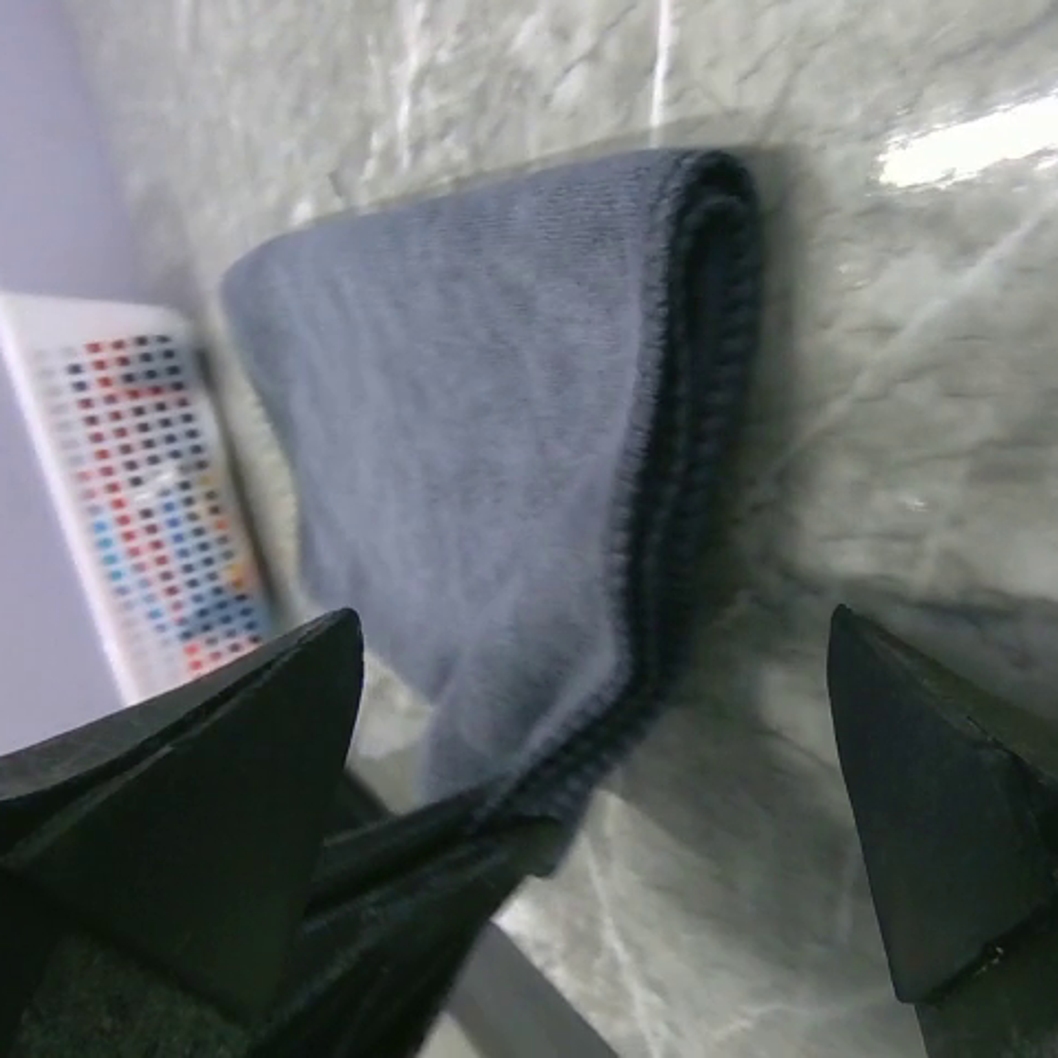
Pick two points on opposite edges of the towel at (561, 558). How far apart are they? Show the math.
Physical size ≈ 12.7 cm
Endpoints: (476, 191), (610, 766)
Apparent size = √((610 − 476)² + (766 − 191)²) = 590 px
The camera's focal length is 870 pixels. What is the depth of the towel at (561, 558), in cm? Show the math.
Distance = focal length × physical size / apparent size = 870 × 12.7 / 590 = 18.7 cm
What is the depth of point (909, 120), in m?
0.114
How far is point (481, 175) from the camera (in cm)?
20.8
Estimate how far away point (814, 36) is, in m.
0.122
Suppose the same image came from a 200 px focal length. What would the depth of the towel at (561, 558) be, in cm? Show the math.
Distance = focal length × physical size / apparent size = 200 × 12.7 / 590 = 4.3 cm
